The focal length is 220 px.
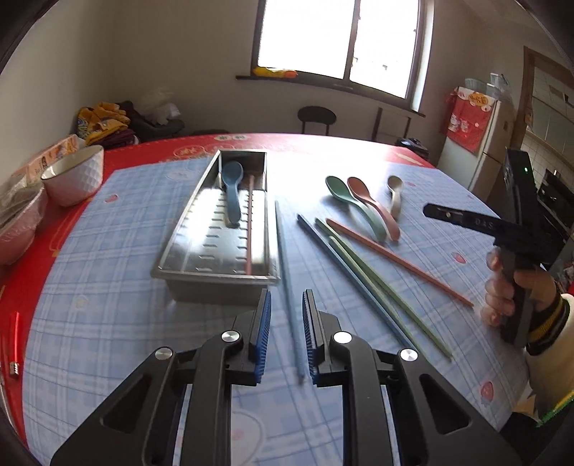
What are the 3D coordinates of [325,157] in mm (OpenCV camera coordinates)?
(96, -192, 495)

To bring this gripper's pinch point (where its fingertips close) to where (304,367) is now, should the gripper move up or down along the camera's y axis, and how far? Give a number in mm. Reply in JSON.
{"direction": "down", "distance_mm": 59}

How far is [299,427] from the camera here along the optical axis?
105 millimetres

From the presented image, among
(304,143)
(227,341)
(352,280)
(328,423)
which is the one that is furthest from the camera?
(304,143)

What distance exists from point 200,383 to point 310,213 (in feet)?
0.868

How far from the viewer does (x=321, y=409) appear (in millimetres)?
116

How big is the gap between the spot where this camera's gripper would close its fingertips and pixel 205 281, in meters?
0.056

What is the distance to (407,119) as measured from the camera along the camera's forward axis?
1430mm

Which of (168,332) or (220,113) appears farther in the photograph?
(220,113)

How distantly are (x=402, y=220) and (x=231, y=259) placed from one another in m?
0.263

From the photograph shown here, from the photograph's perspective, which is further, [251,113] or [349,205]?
[251,113]

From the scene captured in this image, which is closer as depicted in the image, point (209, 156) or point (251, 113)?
point (209, 156)

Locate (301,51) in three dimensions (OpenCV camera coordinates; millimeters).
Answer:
(105, -1238, 1073)

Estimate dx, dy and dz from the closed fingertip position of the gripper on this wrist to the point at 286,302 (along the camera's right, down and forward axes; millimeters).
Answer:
(1, 20, 54)

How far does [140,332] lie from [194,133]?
1251 millimetres

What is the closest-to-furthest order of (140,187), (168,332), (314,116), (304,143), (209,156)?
1. (168,332)
2. (140,187)
3. (209,156)
4. (304,143)
5. (314,116)

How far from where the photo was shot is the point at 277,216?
28.1 centimetres

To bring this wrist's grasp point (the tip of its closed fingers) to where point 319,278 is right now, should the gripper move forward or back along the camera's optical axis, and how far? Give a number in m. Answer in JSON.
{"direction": "forward", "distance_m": 0.079}

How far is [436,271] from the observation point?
0.761 ft

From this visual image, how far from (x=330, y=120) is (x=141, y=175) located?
1.207 m

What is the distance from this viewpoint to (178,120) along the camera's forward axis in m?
0.926

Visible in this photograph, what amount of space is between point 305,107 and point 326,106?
0.585 feet

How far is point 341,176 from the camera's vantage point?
0.414 m

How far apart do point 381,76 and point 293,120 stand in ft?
2.979

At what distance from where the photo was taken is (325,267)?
0.726 ft

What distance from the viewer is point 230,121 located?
1.154 meters

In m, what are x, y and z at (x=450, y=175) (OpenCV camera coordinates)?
(1.469, -0.561, 1.505)
